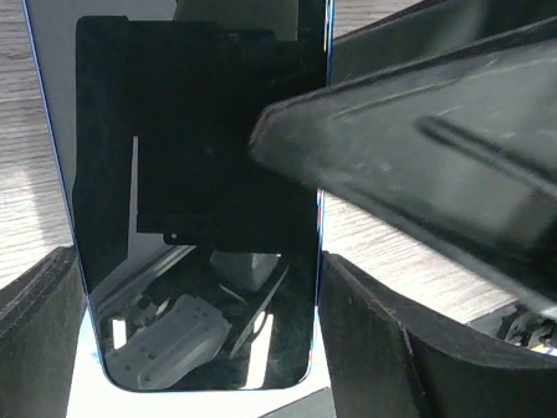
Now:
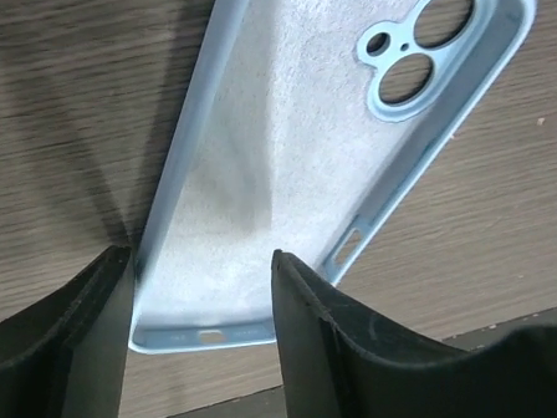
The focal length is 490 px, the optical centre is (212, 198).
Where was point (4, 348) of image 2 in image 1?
on the gripper
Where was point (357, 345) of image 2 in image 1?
on the gripper
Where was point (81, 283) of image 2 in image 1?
on the gripper
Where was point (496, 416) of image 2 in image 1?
on the gripper
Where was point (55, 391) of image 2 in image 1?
on the gripper
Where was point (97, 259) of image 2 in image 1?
on the gripper
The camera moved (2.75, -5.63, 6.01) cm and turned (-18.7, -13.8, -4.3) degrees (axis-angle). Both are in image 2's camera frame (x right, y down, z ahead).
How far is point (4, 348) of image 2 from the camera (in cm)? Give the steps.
Match in image 1: it moves with the camera, so can't triangulate
Depth ≈ 7.4 cm
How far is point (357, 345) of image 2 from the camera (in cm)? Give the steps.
Match in image 1: it moves with the camera, so can't triangulate
Depth ≈ 7.5 cm
